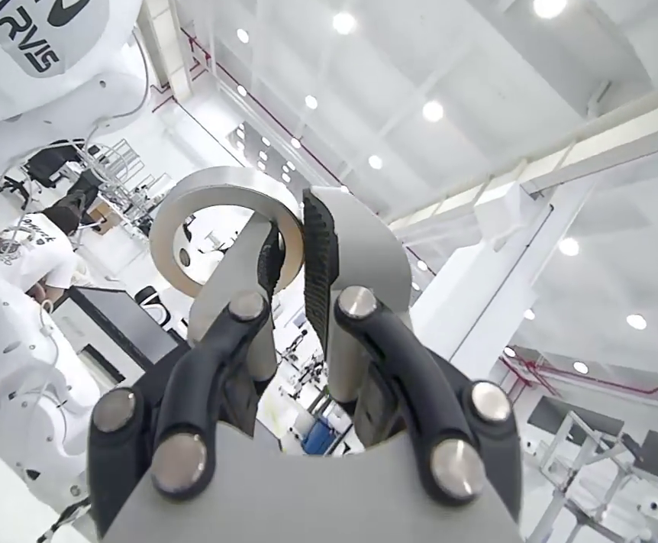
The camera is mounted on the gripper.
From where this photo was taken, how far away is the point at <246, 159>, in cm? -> 699.0
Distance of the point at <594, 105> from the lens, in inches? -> 116.2
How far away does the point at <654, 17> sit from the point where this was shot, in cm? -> 219.1
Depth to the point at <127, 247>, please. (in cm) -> 598.6
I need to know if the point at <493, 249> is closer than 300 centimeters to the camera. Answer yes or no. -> no
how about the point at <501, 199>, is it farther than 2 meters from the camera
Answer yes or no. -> yes
